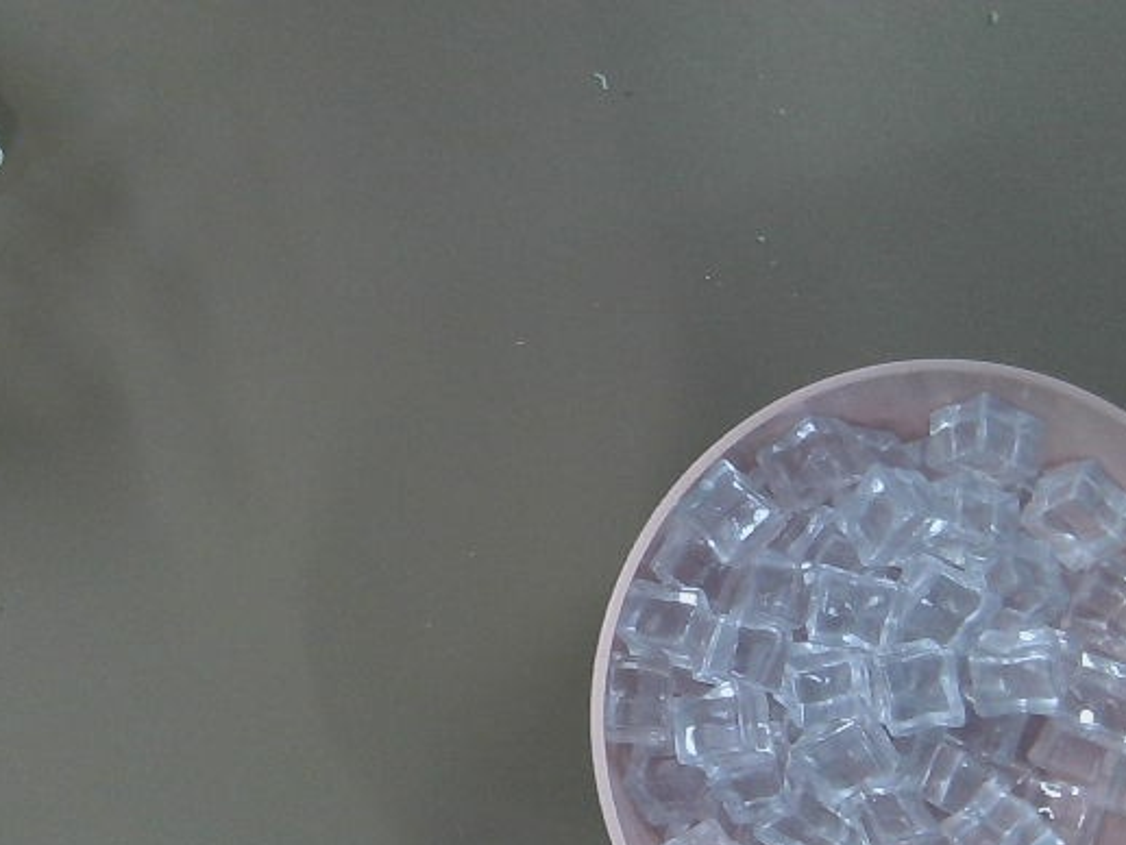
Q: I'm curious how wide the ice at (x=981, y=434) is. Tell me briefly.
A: It measures about 0.023 m.
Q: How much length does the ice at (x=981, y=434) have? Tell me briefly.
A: About 0.033 m, I think.
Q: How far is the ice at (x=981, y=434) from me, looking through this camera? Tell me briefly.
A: About 0.300 m.
